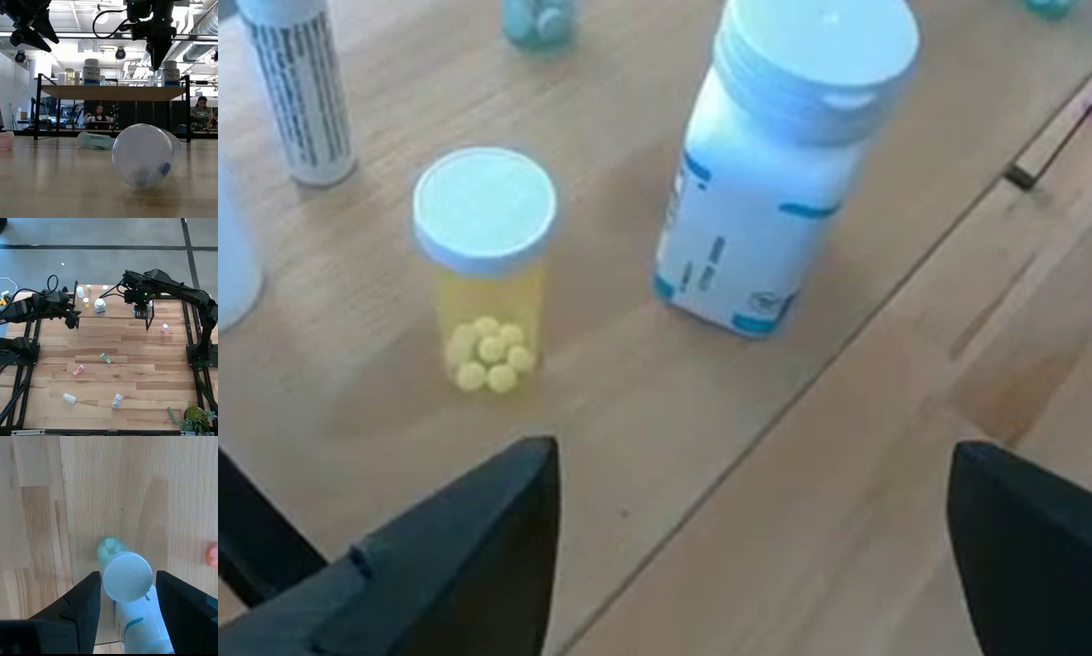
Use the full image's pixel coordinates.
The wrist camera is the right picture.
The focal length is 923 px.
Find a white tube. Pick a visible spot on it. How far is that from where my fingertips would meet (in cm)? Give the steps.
Where the fingertips would meet: pixel (773, 486), depth ≈ 11.0 cm
White tube: pixel (287, 49), depth ≈ 20.0 cm
Ahead = object depth - fingertip depth = 20.0 - 11.0 = 9.0 cm
Right of the fingertips ≈ -9.8 cm
Down from the fingertips ≈ -7.9 cm
Distance = √(ahead² + right² + down²) = √(9.0² + (-9.8)² + (-7.9)²) = 15.5 cm
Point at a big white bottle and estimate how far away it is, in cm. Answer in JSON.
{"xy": [775, 146], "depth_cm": 18.4}
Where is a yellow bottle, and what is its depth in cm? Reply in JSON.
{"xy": [485, 274], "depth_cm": 17.1}
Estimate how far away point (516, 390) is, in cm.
21.8
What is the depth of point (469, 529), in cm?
7.9
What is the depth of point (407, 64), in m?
0.268
